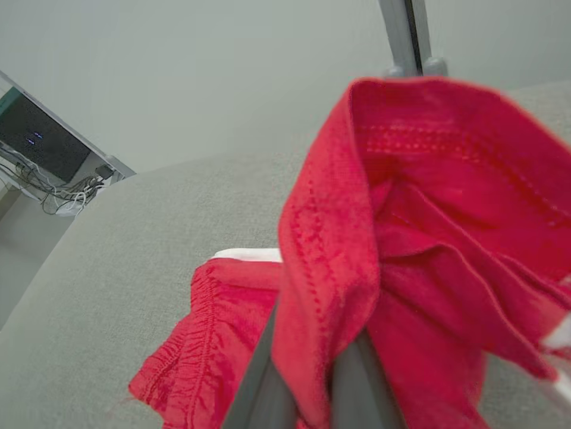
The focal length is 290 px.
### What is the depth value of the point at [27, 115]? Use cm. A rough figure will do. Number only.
162

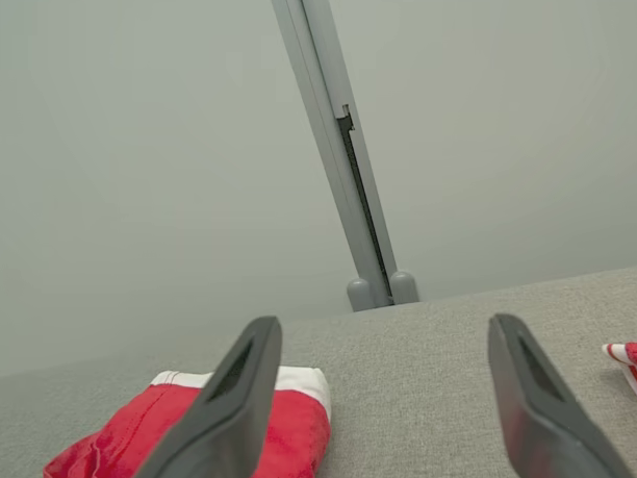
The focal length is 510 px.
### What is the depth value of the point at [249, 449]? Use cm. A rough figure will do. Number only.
8

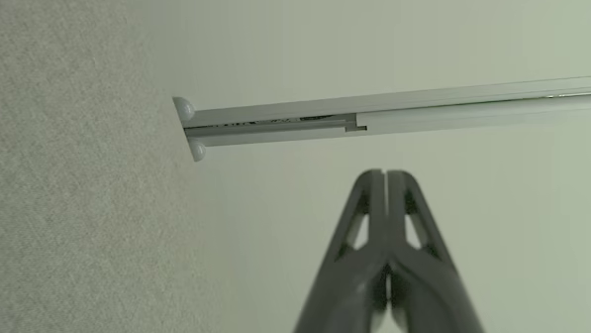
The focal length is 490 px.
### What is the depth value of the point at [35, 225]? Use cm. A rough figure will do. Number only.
23

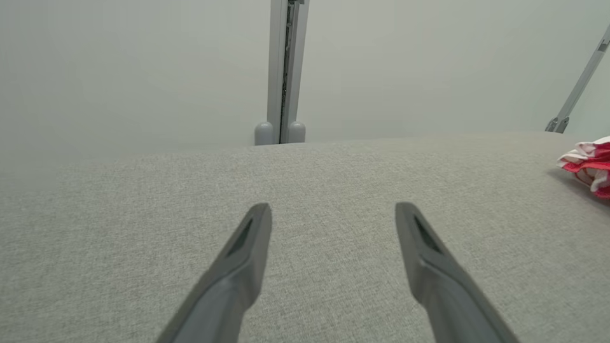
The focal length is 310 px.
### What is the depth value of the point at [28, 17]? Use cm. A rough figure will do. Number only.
48

